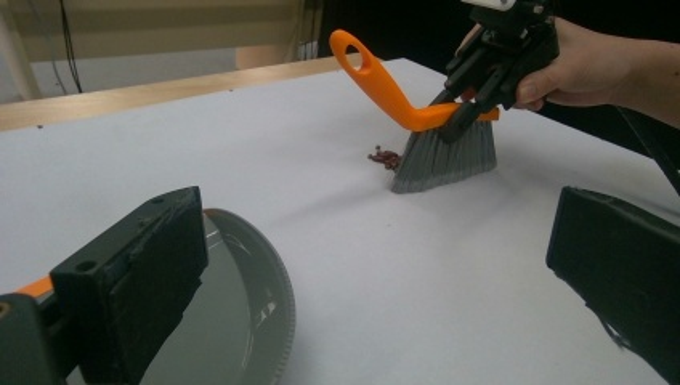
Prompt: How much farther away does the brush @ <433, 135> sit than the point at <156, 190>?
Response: 5.2 centimetres

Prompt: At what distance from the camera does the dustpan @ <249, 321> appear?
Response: 20.0 centimetres

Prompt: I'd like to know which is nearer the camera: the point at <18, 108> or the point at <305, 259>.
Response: the point at <305, 259>

